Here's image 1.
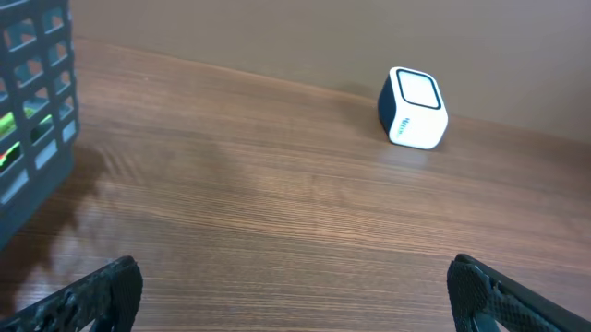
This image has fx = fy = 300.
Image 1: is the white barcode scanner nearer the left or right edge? right
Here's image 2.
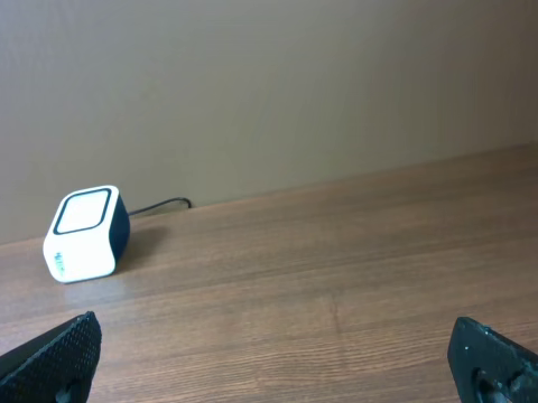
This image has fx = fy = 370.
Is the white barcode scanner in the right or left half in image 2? left
